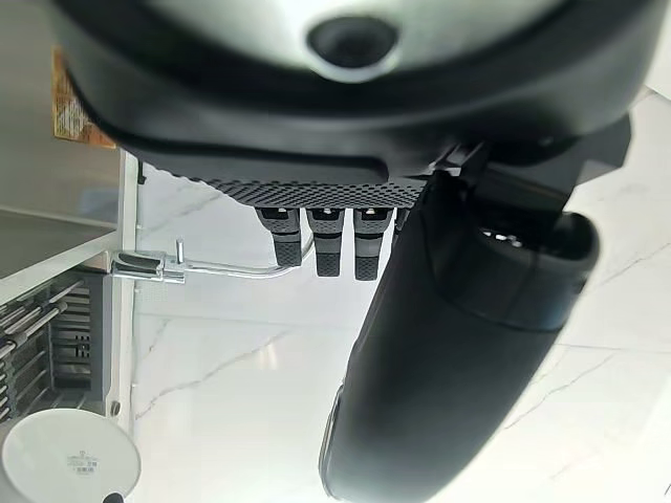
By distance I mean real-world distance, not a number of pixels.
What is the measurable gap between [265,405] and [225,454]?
156 mm

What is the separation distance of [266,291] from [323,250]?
0.517 meters

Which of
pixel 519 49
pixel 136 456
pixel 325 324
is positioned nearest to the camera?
pixel 519 49

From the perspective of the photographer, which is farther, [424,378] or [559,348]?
[559,348]

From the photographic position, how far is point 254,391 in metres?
0.739

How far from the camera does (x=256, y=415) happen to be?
2.495ft

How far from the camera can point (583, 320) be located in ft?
2.322

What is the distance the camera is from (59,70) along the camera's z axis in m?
0.395

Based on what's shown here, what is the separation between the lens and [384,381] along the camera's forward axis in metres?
0.071

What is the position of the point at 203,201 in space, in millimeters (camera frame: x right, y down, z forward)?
(-269, -114, 581)

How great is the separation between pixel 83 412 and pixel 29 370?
0.103 metres

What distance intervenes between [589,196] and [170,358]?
0.908 meters

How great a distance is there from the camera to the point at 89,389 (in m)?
0.483

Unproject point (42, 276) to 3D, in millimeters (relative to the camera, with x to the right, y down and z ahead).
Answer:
(-283, 11, 289)

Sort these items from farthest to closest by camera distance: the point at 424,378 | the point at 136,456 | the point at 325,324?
the point at 325,324
the point at 136,456
the point at 424,378

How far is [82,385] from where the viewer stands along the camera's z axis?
476 mm

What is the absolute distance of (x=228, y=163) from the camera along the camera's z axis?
0.064 metres

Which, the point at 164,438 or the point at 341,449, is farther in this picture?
the point at 164,438

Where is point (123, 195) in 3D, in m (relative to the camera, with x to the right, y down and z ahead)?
(-0.343, -0.104, 0.479)

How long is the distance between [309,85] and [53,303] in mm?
531

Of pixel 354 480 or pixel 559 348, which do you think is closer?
pixel 354 480

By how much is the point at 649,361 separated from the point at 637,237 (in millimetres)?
325

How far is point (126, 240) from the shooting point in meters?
0.494
